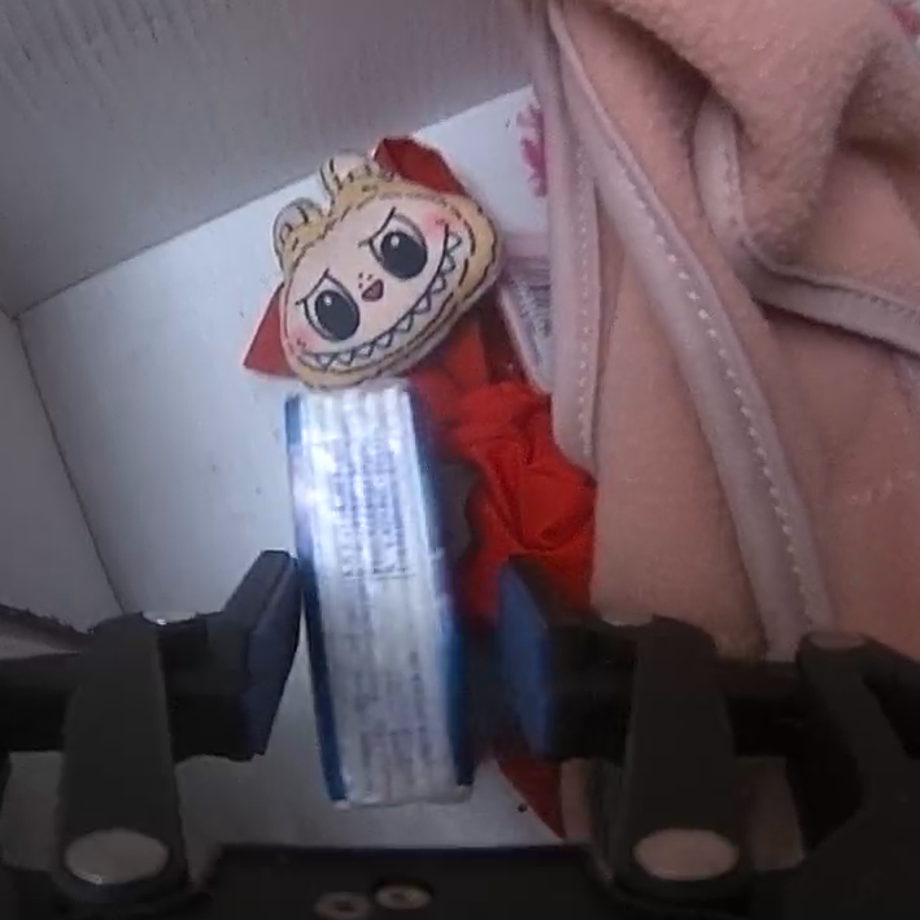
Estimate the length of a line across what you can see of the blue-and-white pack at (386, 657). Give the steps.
Physical size ≈ 6.7 cm
Endpoints: (354, 388), (405, 804)
Size in pixels = √((405 - 354)² + (804 - 388)²) = 419 px
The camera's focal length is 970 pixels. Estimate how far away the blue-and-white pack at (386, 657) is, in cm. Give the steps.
Depth = focal length × physical size / size in pixels = 970 × 6.7 / 419 = 15.5 cm
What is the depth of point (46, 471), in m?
0.205
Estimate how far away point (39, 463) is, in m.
0.205
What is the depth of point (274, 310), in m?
0.227
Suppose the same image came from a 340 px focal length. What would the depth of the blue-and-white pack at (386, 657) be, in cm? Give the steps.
Depth = focal length × physical size / size in pixels = 340 × 6.7 / 419 = 5.4 cm
